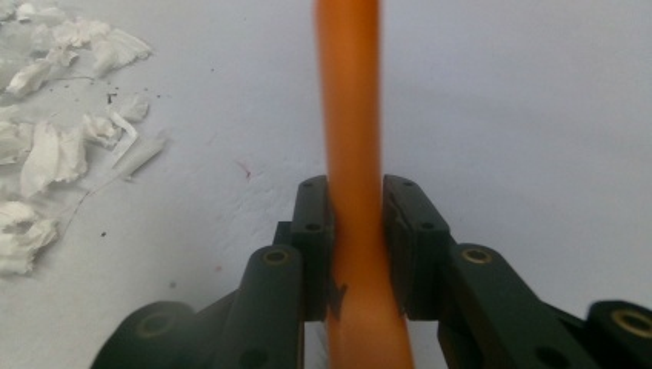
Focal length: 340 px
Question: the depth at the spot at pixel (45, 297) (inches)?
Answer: roughly 6.0 in

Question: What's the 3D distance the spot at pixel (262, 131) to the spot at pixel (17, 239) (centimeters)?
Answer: roughly 12.9 cm

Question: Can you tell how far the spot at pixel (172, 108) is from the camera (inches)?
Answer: roughly 7.8 in

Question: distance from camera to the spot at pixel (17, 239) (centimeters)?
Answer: roughly 15.9 cm

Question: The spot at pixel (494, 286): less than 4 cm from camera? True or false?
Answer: false

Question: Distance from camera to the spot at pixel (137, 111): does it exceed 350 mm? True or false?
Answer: false

